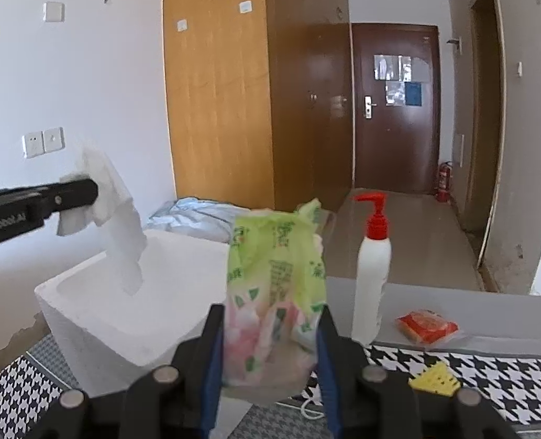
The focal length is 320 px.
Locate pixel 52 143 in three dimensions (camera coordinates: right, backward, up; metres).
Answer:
(-0.828, -0.994, 0.299)

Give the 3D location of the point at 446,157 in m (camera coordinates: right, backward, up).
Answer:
(2.068, -3.330, 0.748)

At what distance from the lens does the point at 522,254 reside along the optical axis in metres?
1.202

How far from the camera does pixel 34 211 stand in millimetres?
126

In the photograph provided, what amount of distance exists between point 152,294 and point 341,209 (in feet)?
9.652

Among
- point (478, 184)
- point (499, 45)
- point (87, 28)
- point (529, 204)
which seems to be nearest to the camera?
point (87, 28)

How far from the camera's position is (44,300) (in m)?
0.231

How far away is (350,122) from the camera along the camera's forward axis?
3.469 m

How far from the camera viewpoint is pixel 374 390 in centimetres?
7.0

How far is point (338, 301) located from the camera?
0.494 metres

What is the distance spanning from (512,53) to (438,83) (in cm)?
202.6

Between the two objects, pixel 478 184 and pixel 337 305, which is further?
pixel 478 184

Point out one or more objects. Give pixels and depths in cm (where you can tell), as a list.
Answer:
- open white foam box [143, 294]
- yellow sponge [434, 378]: 25.0 cm
- tabletop [525, 330]: 35.6 cm
- white pump bottle [371, 273]: 35.8 cm
- houndstooth cloth [504, 378]: 28.9 cm
- orange sachet [428, 325]: 38.2 cm

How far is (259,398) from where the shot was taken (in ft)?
0.348

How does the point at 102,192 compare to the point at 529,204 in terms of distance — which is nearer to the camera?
the point at 102,192

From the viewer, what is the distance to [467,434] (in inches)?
1.96

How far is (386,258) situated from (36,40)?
131.5cm

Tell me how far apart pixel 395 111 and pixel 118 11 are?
3.128 metres
